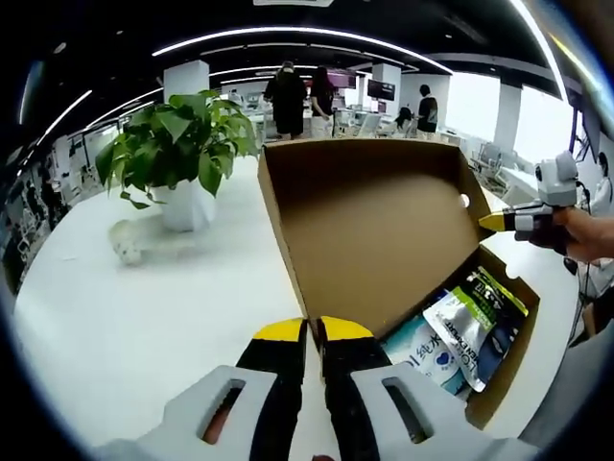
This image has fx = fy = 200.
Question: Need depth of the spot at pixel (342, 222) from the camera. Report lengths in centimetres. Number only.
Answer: 18.3

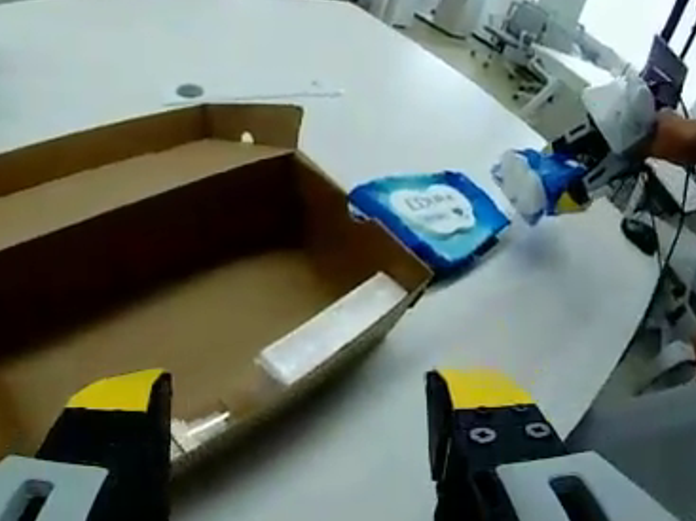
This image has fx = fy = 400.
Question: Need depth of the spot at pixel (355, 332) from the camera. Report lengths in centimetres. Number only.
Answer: 25.8

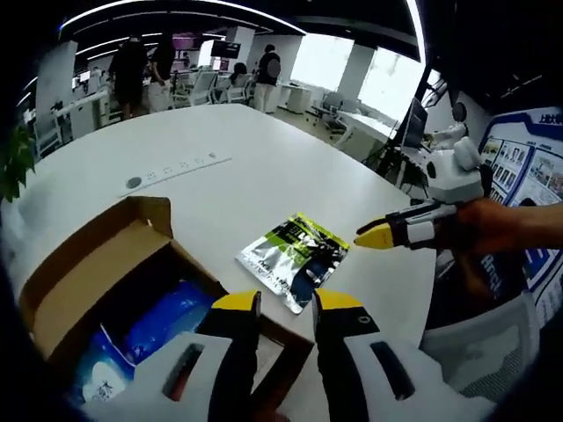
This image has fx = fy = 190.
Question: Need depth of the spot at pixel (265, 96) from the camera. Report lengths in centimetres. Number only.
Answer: 316.5

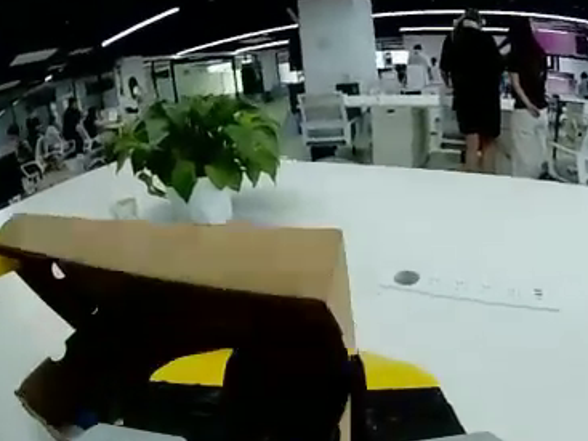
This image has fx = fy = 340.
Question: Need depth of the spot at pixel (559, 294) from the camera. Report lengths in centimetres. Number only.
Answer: 38.6

